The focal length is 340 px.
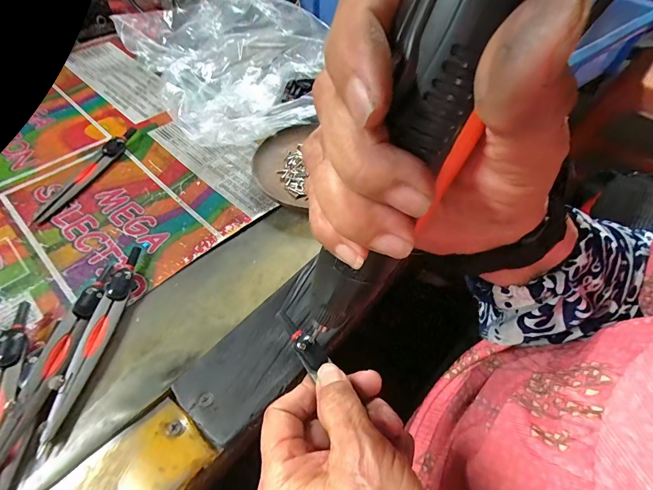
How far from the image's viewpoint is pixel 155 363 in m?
0.21

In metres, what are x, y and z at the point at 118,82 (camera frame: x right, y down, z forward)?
(-0.254, -0.199, 0.421)

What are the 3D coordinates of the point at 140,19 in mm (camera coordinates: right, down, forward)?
(-235, -284, 434)

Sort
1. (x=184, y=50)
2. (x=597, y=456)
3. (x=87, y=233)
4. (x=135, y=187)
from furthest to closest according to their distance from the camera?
(x=184, y=50)
(x=135, y=187)
(x=87, y=233)
(x=597, y=456)

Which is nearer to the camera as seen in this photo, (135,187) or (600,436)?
(600,436)

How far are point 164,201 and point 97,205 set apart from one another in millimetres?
55

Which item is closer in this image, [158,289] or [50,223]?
[158,289]

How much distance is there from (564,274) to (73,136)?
1.444ft

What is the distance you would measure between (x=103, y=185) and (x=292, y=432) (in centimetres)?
27.0

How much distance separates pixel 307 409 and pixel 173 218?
7.54 inches

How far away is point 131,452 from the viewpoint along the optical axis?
0.598ft

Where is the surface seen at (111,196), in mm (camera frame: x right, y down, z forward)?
(-188, -42, 301)

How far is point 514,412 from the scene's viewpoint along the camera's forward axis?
0.20 m

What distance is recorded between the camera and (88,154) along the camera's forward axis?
33.3 cm

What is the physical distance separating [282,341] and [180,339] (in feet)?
0.22

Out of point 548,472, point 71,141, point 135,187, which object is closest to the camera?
point 548,472

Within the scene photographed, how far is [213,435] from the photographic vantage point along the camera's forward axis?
0.604ft

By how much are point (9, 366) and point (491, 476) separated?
27.9cm

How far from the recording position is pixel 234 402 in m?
0.19

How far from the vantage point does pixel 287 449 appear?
0.538 feet

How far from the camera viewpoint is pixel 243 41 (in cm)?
43.5

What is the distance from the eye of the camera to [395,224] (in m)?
0.11

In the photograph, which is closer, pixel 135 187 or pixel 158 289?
pixel 158 289
